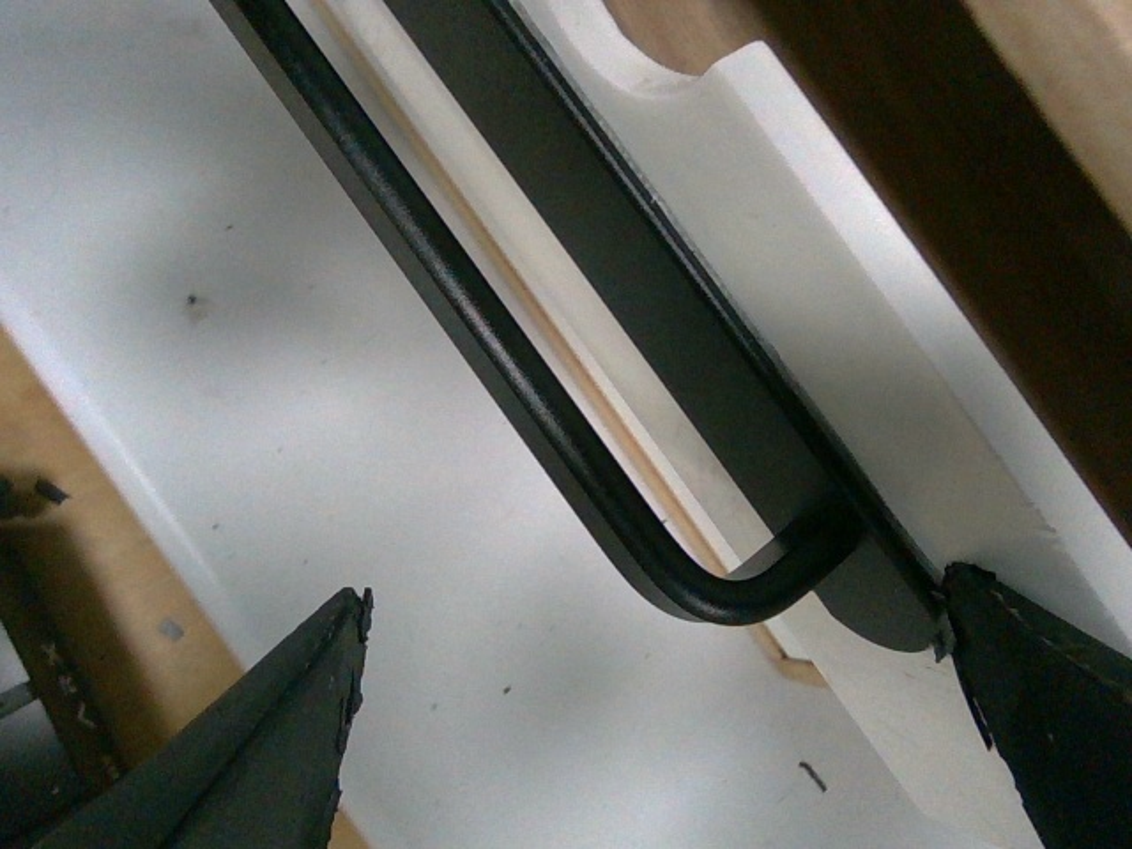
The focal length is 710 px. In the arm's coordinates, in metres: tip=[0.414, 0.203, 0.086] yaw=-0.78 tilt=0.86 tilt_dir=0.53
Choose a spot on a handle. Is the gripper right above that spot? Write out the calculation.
Handle: at (480, 354)
Going straight down, the gripper lands at: (622, 590)
Offset right in the picture ≈ -0.025 m
Offset up in the picture ≈ 0.028 m
Picture right, in the arm's axes = (cos(yaw), sin(yaw)) = (cos(-0.78), sin(-0.78)) = (0.711, -0.703)
Picture up, in the arm's axes = (-sin(yaw), cos(yaw)) = (0.703, 0.711)
Move = offset right × picture right + offset up × picture up = -0.025 × (0.711, -0.703) + 0.028 × (0.703, 0.711) = (0.002, 0.037) m
Goal = tip + move = (0.414, 0.203) + (0.002, 0.037) = (0.416, 0.240) m
Distance to move = √(0.002² + 0.037²) = 0.037 m
Lined up (within 0.02 m)? 0.037 ≥ 0.02, so no
